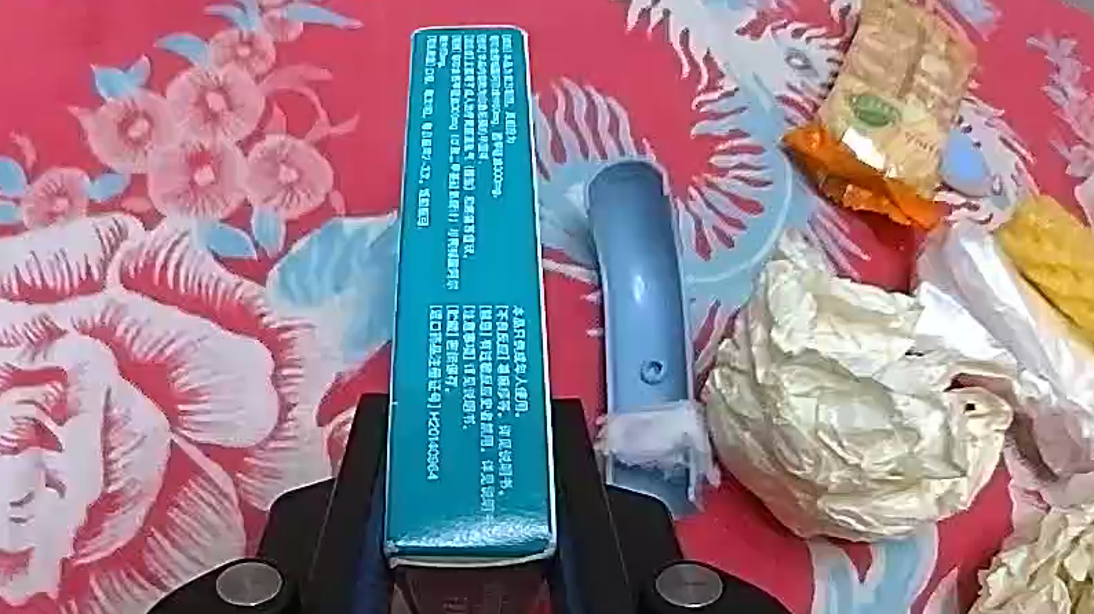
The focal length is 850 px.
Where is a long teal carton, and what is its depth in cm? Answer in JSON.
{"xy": [467, 277], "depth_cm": 11.0}
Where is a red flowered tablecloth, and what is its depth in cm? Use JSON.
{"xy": [55, 404], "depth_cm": 14.2}
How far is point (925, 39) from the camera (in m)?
0.248
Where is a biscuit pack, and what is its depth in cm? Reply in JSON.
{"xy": [890, 101], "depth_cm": 22.5}
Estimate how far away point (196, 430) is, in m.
0.146
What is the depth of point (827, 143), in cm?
22.0
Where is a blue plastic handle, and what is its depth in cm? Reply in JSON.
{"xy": [642, 277], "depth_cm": 17.8}
